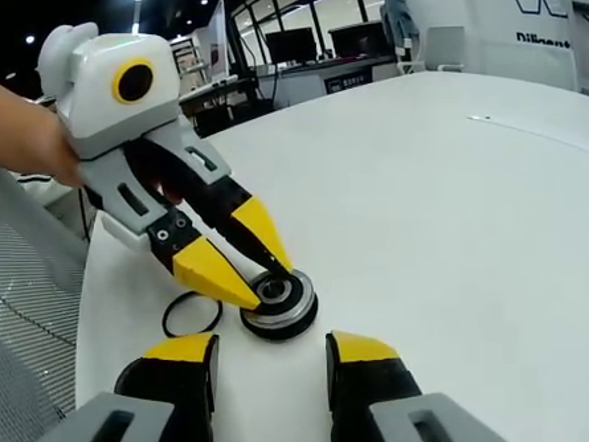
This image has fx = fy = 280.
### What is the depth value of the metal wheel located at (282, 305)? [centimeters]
14.1 centimeters.

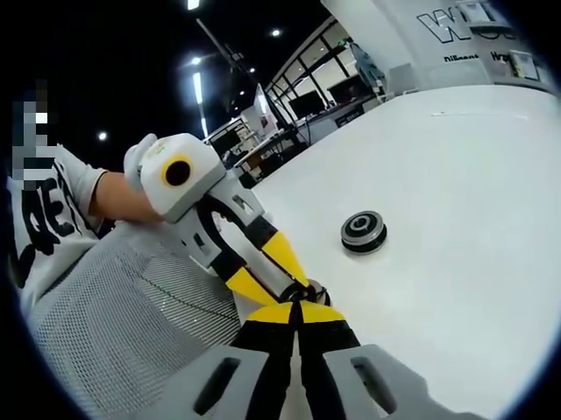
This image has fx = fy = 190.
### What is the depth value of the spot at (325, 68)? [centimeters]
294.8 centimeters.

